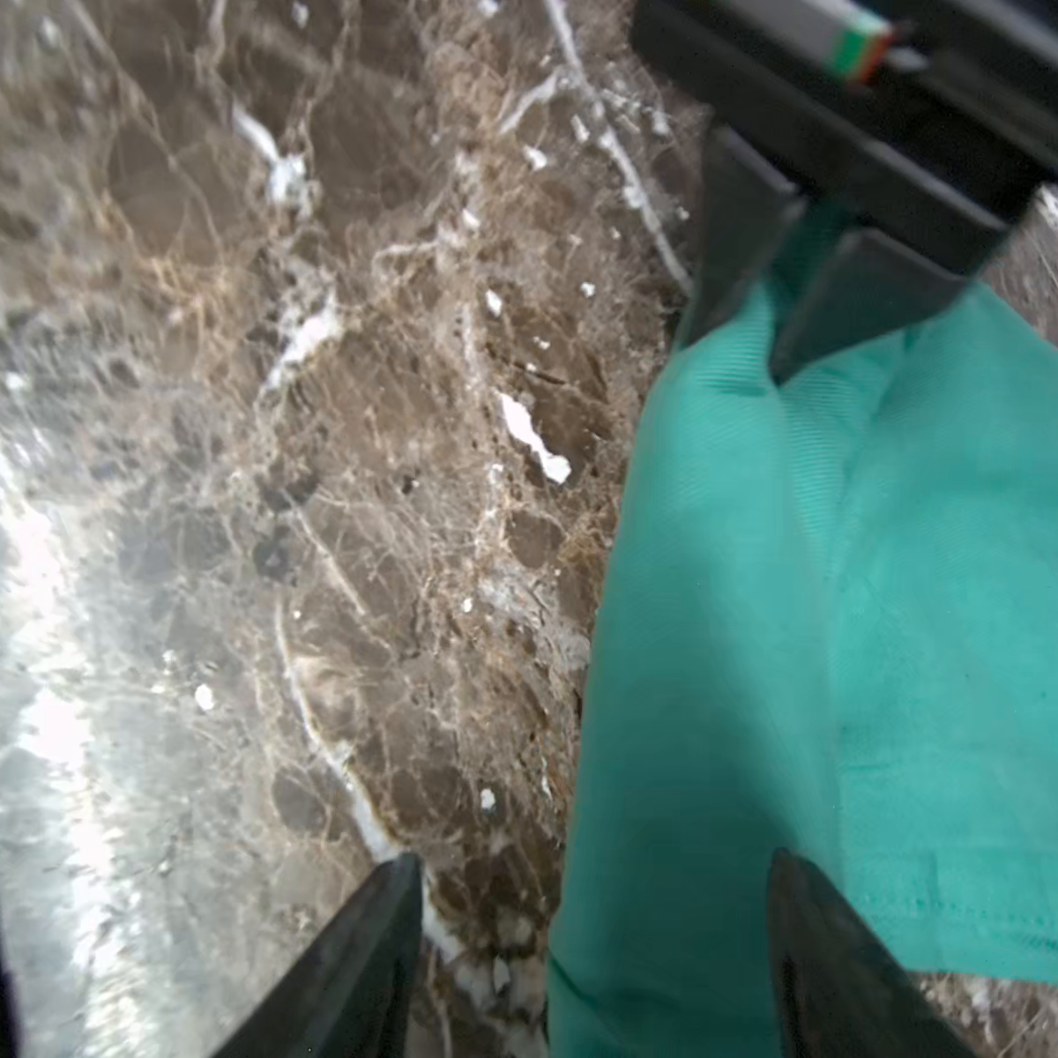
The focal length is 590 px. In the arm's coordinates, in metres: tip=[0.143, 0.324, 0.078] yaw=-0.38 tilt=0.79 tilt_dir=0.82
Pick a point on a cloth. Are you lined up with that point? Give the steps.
Cloth: pixel (916, 644)
Where the gripper would land if lowered vertically: (502, 813)
Error right in the image ≈ 0.126 m
Error up in the image ≈ 0.045 m
Image right, in the arm's axes = (cos(yaw), sin(yaw)) = (cos(-0.38), sin(-0.38)) = (0.929, -0.371)
Image up, in the arm's axes = (-sin(yaw), cos(yaw)) = (0.371, 0.929)
Move = error right × image right + error up × image up = 0.126 × (0.929, -0.371) + 0.045 × (0.371, 0.929) = (0.134, -0.005) m
New position = tip + move = (0.143, 0.324) + (0.134, -0.005) = (0.277, 0.319) m
Distance to move = √(0.134² + (-0.005)²) = 0.134 m
Lined up (within 0.02 m)? 0.134 ≥ 0.02, so no
